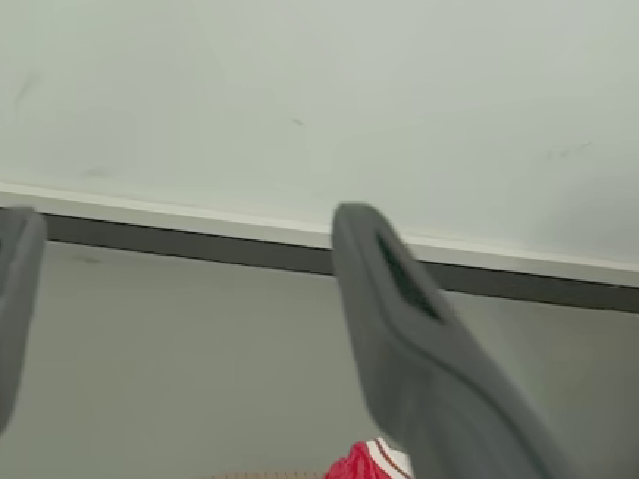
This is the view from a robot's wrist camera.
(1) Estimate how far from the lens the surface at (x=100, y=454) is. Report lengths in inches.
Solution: The camera is separated from the surface at (x=100, y=454) by 24.2 inches.
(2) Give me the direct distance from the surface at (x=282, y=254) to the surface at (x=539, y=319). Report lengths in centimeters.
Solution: The distance separating the surface at (x=282, y=254) and the surface at (x=539, y=319) is roughly 31.7 centimeters.
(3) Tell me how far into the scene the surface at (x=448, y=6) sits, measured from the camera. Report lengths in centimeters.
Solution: In camera coordinates, the surface at (x=448, y=6) has a depth of 69.2 centimeters.
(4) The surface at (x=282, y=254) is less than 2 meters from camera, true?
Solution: yes
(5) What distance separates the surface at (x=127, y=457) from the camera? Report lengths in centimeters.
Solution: Seen from the camera, the surface at (x=127, y=457) lies at a depth of 62.2 centimeters.
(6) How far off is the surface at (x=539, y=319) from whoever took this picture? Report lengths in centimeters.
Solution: Looking through the camera, the surface at (x=539, y=319) is about 92.9 centimeters away.
